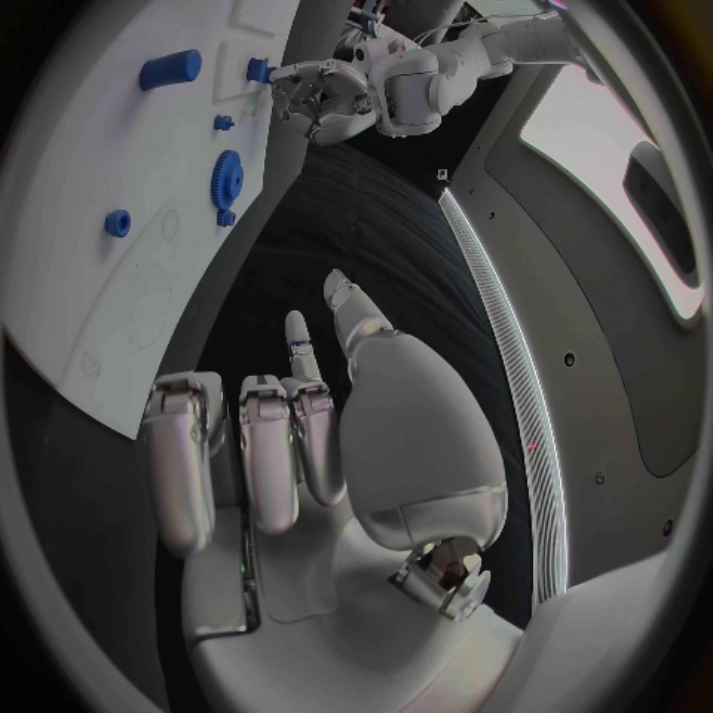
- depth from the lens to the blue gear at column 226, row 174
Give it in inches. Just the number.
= 6.6
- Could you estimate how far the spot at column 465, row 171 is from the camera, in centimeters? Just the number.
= 199.9
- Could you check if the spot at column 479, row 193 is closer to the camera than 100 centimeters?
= Nope
